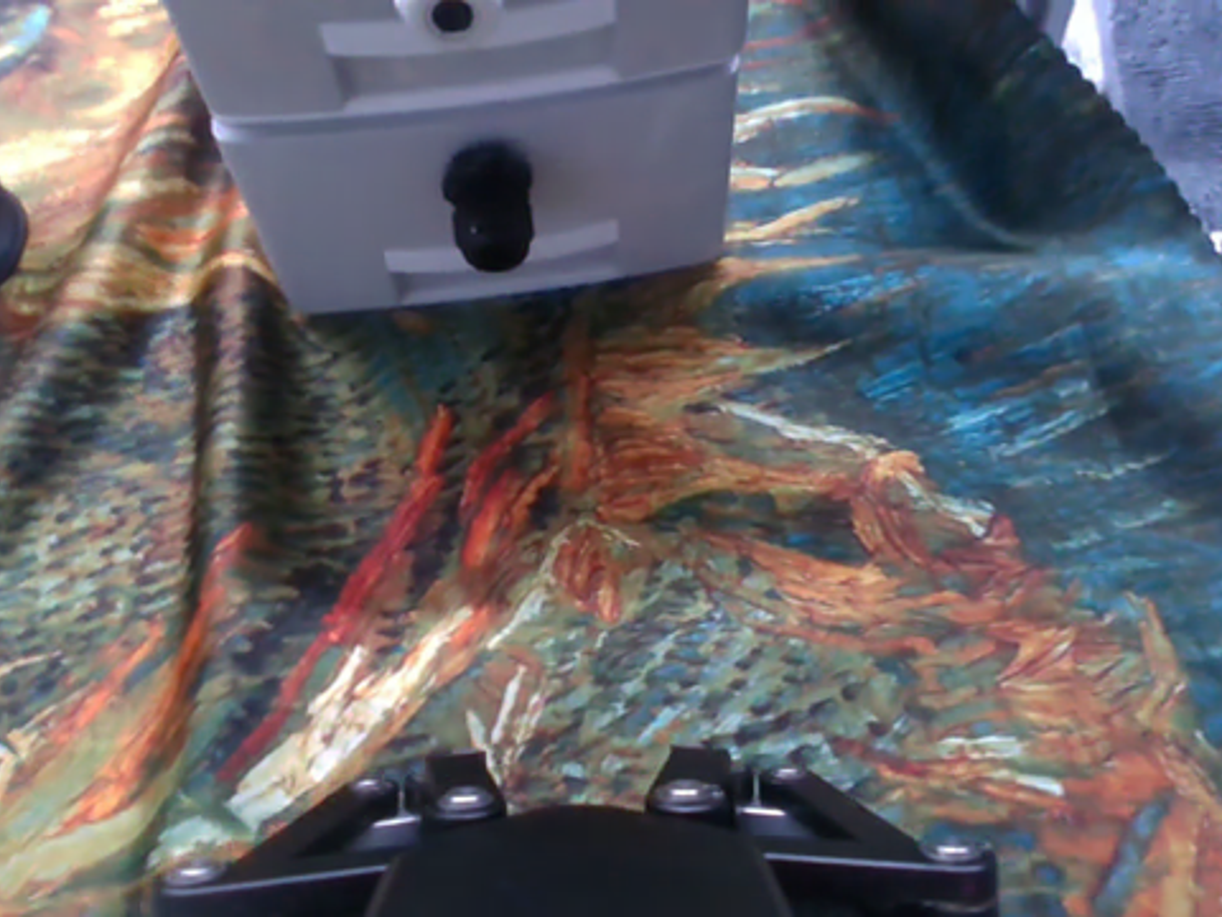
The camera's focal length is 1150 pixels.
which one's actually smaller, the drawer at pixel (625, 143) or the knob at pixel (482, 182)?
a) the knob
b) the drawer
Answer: a)
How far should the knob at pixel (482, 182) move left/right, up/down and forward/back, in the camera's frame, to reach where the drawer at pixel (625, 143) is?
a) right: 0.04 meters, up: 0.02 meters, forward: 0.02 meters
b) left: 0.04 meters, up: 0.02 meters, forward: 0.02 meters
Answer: a)
